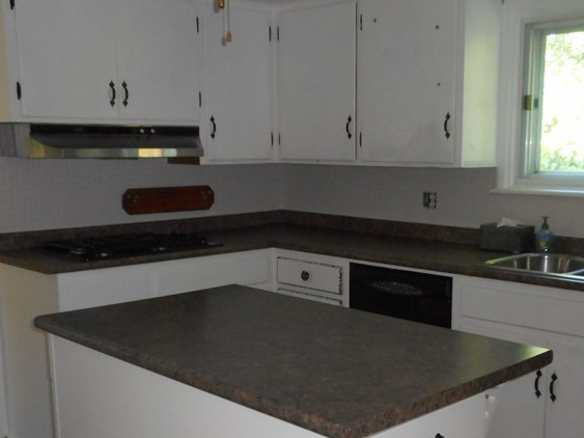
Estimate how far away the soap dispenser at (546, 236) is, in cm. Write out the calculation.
Edge pixels: (546, 216), (544, 252)
True size ≈ 17.1 cm
Apparent size = √((546 − 544)² + (252 − 216)²) = 36 px
Focal length ≈ 770 px
Depth = focal length × true size ÷ apparent size = 770 × 17.1 ÷ 36 = 365.8 cm
